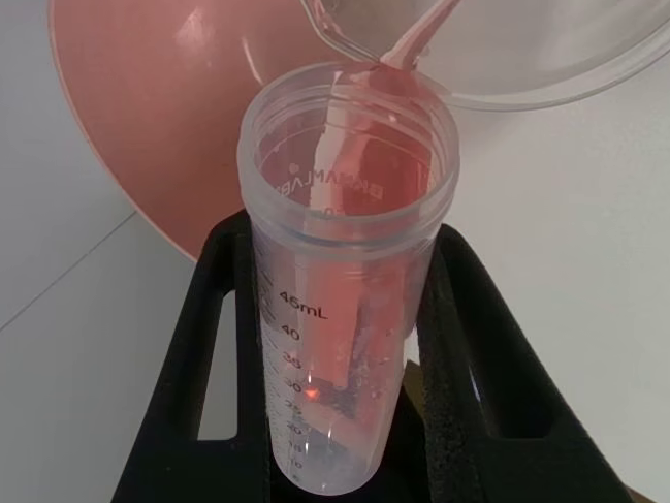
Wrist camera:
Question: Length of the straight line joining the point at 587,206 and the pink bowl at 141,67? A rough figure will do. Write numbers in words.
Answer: eighteen centimetres

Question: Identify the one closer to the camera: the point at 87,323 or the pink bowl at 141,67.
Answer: the pink bowl at 141,67

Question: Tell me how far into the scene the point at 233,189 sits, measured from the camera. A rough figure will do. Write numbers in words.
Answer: twenty-nine centimetres

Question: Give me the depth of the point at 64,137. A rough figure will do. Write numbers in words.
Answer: thirty-five centimetres

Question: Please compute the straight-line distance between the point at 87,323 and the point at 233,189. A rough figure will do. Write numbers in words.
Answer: twenty-one centimetres

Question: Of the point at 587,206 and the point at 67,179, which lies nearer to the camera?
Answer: the point at 587,206

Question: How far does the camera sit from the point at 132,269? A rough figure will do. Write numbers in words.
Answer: forty-six centimetres

